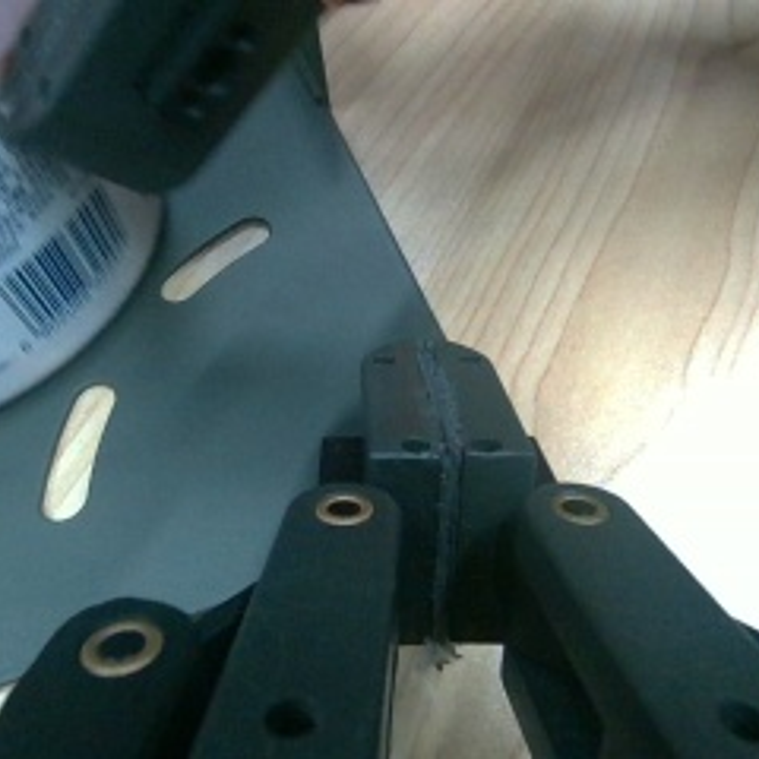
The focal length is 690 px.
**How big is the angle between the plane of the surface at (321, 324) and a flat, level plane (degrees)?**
1 deg

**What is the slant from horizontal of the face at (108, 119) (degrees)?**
87 deg

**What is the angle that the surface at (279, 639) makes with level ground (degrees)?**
35 deg

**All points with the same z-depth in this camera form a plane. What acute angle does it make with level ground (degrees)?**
31 deg

